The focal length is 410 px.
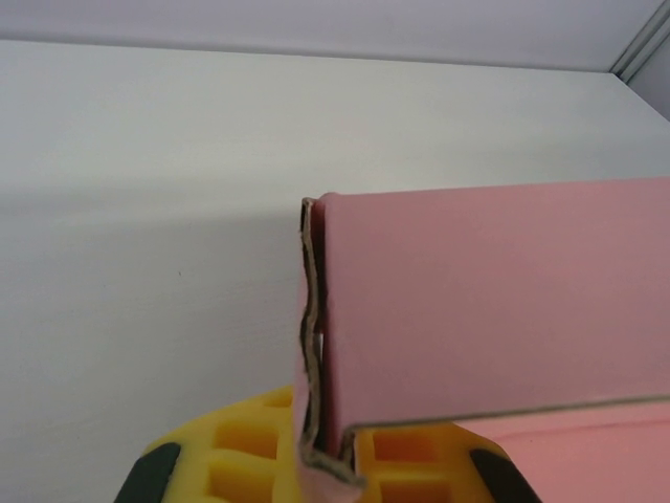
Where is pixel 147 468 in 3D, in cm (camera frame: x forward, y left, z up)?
(5.9, 2.7, -3.1)

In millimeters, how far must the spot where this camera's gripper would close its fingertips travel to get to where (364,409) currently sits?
33

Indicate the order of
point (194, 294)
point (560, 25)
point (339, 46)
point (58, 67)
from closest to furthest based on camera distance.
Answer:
point (194, 294) → point (58, 67) → point (339, 46) → point (560, 25)

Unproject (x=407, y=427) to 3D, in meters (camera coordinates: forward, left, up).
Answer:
(0.068, -0.013, -0.029)

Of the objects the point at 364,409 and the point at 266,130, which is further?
the point at 266,130

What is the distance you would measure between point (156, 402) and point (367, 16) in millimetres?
438

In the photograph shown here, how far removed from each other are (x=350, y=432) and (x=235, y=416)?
0.021 metres

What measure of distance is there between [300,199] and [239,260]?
7.2cm

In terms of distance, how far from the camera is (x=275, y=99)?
37.6cm

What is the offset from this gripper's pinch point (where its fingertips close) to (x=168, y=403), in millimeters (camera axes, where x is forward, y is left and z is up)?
(111, 84, -41)

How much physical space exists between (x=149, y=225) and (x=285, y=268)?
92mm

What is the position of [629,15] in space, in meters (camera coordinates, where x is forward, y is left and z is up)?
(0.560, -0.410, 0.325)

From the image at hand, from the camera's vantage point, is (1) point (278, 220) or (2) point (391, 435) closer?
(2) point (391, 435)

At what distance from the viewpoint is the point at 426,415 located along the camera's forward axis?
0.060 metres

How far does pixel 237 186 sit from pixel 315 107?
0.426 feet

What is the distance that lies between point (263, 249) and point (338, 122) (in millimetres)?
164

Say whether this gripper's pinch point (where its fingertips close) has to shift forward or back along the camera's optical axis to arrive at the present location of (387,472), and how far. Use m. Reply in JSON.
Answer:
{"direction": "back", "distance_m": 0.035}

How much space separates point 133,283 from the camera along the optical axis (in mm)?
237

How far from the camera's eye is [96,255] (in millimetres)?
243

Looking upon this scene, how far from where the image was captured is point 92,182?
0.273m

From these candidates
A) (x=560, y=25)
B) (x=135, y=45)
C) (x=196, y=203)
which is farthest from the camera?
(x=560, y=25)

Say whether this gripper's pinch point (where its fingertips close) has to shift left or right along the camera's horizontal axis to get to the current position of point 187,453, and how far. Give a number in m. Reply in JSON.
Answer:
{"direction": "left", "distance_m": 0.024}

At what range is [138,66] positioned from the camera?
0.358 m

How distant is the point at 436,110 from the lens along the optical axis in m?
0.426

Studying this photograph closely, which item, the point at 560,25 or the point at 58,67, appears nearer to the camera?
the point at 58,67

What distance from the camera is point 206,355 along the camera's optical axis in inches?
8.76

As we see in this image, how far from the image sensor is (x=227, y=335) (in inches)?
9.12
